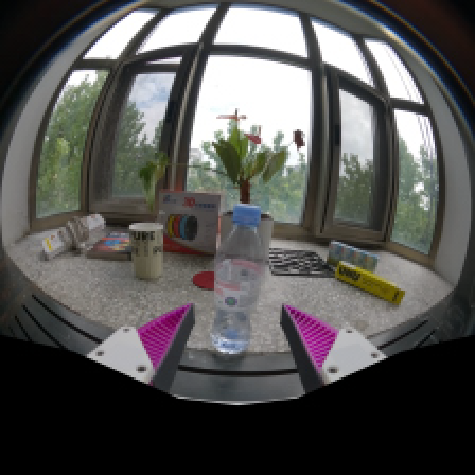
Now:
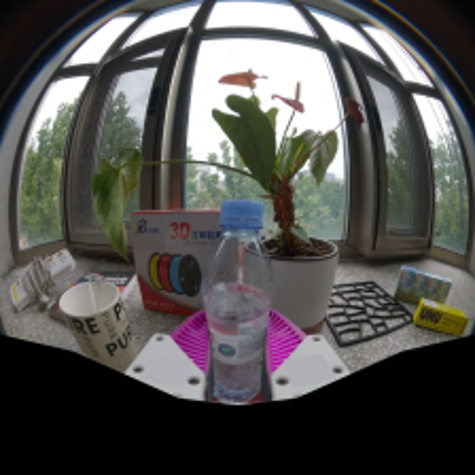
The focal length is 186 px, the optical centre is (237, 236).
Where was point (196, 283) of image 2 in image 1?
[194, 232]
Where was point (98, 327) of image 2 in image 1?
[154, 236]
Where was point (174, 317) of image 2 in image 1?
[178, 254]
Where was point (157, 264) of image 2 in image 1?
[173, 220]
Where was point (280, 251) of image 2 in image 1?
hidden
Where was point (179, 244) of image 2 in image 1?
[187, 210]
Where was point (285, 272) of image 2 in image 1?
hidden
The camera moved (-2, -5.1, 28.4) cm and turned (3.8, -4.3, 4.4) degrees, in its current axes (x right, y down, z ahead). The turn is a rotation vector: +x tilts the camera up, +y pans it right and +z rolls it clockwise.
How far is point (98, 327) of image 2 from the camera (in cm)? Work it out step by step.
In image 1: (154, 236)
Lens distortion: too large to triangulate
Depth ~ 12.7 cm
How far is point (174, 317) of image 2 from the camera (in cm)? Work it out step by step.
In image 1: (178, 254)
Lens distortion: too large to triangulate
Depth ~ 33.7 cm
